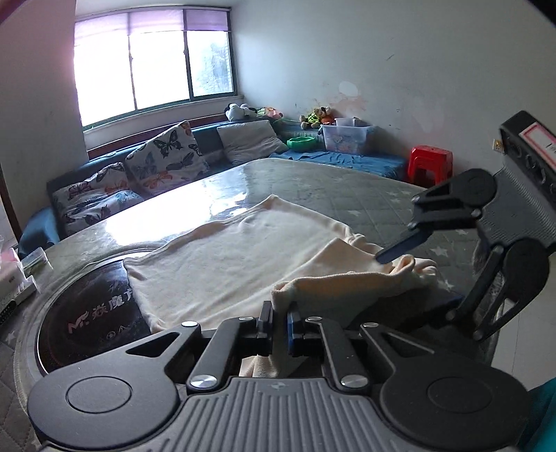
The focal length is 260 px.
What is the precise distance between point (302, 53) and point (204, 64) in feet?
4.128

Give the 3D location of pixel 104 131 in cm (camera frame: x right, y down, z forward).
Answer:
(-173.2, -114.3, 192.7)

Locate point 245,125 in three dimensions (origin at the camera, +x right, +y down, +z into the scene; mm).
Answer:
(-310, -1121, 2190)

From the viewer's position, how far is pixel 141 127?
2192mm

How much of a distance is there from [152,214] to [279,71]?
2.636 metres

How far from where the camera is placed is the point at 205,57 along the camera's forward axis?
2.433 m

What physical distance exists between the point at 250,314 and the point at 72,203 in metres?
1.784

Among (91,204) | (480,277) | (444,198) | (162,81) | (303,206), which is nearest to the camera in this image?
(480,277)

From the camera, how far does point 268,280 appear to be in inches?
10.66

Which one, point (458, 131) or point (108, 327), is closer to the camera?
point (108, 327)

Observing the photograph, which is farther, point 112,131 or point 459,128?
point 112,131

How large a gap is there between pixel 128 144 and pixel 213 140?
2.663ft

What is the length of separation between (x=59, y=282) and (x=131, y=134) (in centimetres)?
249.6

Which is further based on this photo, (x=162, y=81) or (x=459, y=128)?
(x=162, y=81)

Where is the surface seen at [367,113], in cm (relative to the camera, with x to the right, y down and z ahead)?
(78.2, -117.3, 195.6)

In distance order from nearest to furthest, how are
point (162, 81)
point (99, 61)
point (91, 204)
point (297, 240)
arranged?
point (297, 240), point (91, 204), point (99, 61), point (162, 81)

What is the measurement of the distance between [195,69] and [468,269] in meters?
3.307

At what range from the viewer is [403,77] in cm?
154.6

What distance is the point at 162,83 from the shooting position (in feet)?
7.364

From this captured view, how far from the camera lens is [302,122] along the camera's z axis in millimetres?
2272

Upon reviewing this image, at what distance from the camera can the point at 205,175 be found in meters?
1.933

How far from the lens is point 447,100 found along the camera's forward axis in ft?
4.556

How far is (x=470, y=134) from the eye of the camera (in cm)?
138.6
